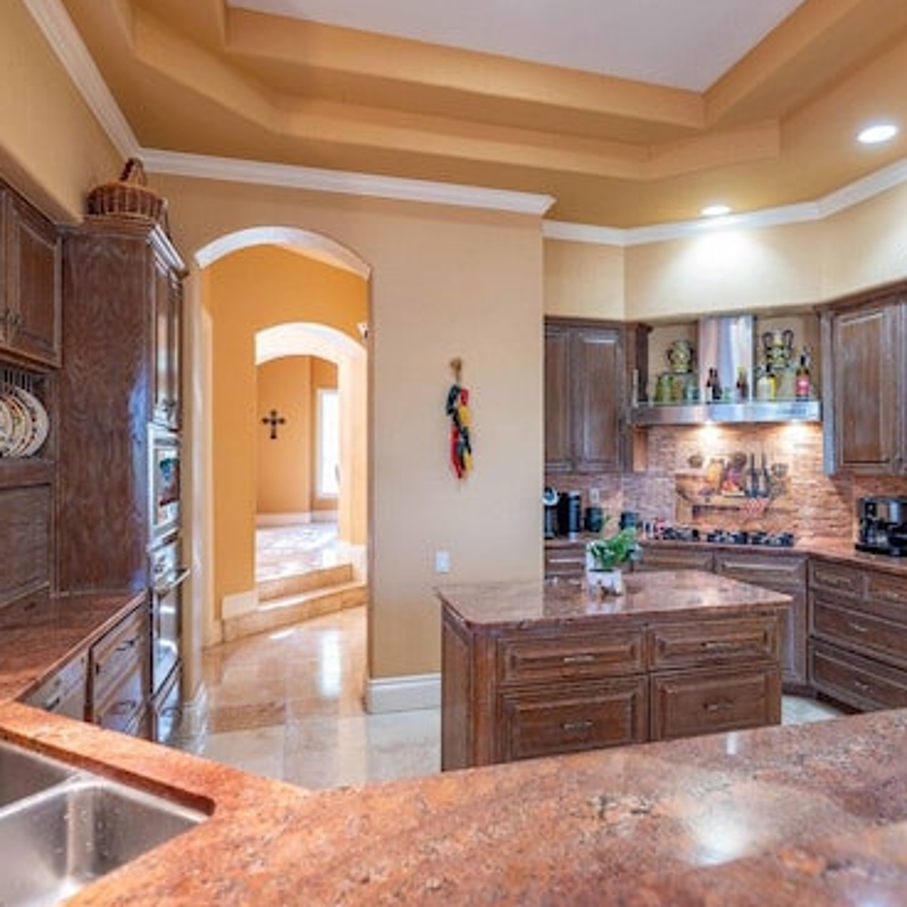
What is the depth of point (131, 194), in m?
2.88
